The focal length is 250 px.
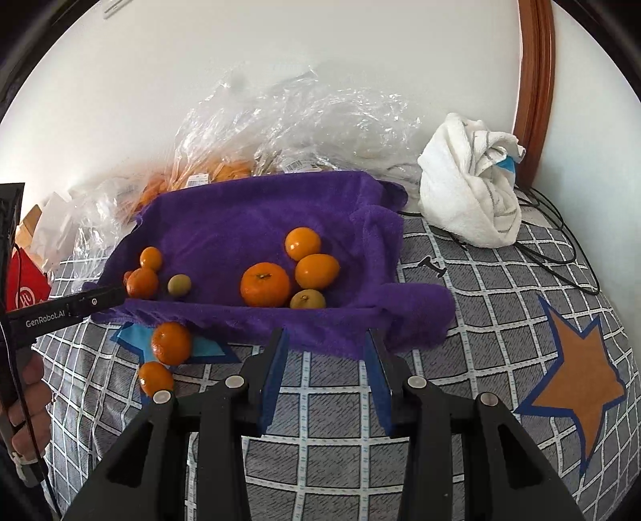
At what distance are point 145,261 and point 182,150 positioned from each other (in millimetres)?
243

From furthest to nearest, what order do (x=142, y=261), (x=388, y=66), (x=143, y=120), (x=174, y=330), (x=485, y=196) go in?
(x=143, y=120) > (x=388, y=66) > (x=142, y=261) > (x=485, y=196) > (x=174, y=330)

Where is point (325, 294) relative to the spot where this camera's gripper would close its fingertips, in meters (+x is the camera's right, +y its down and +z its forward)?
(-0.001, -0.018, 0.082)

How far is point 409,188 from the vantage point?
313 mm

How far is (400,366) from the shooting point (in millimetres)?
82

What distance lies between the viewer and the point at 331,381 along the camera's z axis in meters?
0.169

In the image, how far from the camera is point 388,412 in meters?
0.063

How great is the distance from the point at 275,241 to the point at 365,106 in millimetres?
232

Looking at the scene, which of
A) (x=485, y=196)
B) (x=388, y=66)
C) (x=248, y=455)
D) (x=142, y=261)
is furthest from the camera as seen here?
(x=388, y=66)

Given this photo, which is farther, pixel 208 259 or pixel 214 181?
pixel 214 181

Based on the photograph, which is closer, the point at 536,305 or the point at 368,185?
the point at 536,305

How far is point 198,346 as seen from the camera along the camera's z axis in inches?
7.66

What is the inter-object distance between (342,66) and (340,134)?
0.448 feet

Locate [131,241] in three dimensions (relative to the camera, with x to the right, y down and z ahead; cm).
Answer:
(-26.3, -4.2, 25.6)

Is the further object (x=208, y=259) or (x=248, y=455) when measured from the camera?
(x=208, y=259)

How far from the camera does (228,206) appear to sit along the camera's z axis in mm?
319

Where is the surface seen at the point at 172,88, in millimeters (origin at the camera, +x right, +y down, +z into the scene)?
(-291, -350, 301)

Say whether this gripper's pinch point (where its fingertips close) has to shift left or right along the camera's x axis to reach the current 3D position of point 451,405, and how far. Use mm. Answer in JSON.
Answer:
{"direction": "right", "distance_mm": 38}

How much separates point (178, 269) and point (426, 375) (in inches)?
10.81

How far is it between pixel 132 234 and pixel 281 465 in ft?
1.053

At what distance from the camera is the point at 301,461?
0.430 feet

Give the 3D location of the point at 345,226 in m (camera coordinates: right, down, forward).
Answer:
(0.023, -0.051, 0.272)

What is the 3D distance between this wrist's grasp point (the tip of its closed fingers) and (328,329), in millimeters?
41

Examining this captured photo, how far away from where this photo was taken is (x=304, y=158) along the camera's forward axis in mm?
324

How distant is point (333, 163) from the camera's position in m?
0.318

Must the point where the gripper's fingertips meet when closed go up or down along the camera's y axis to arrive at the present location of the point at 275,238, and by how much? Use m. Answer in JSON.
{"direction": "up", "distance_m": 0.075}

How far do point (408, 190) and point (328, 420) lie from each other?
0.291 metres
